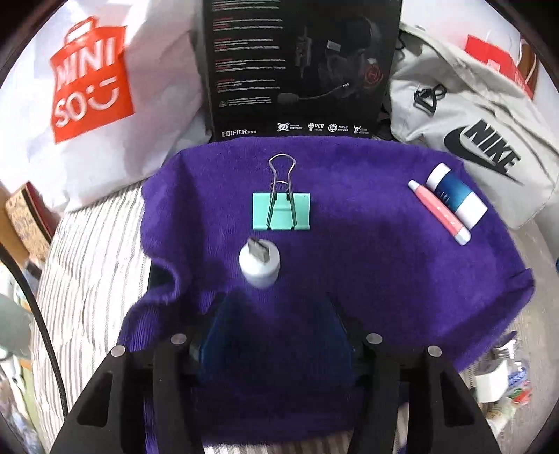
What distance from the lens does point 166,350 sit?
66mm

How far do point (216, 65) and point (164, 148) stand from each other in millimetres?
99

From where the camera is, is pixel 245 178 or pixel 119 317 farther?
pixel 245 178

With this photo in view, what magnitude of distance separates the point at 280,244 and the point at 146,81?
168 mm

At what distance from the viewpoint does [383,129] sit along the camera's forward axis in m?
0.269

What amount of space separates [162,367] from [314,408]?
0.281ft

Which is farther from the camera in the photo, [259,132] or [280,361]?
[259,132]

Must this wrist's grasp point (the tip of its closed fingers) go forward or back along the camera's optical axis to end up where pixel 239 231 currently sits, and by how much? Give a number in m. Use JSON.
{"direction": "forward", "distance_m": 0.025}

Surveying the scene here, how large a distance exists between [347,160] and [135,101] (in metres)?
0.197

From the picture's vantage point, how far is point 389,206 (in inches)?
6.94

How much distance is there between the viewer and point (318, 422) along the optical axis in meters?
0.087

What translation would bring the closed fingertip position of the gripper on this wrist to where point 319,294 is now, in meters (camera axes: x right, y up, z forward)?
(0.027, 0.002, 0.000)

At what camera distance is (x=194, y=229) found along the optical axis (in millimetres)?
147

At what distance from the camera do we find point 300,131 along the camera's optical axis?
23.4 centimetres

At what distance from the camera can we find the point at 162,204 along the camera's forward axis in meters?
0.129

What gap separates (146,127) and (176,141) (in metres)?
0.045

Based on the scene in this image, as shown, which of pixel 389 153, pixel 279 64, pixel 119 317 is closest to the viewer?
pixel 119 317

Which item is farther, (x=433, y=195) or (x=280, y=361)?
(x=433, y=195)

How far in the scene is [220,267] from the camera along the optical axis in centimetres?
13.9

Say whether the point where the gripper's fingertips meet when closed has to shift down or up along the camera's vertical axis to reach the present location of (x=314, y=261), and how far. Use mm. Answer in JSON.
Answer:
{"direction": "up", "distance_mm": 22}

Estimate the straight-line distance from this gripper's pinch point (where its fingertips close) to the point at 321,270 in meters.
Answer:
0.036

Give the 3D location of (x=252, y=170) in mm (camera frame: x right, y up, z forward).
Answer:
(-21, 62, 178)

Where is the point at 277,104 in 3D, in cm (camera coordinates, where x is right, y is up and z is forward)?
(0.2, 15.1, 20.0)

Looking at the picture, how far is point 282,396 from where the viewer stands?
0.317ft

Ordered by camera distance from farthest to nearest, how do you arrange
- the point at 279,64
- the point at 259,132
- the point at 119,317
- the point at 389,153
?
1. the point at 259,132
2. the point at 389,153
3. the point at 279,64
4. the point at 119,317

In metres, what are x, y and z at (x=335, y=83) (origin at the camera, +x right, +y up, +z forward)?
(0.066, 0.176, 0.183)

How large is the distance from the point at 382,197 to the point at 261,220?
0.387 ft
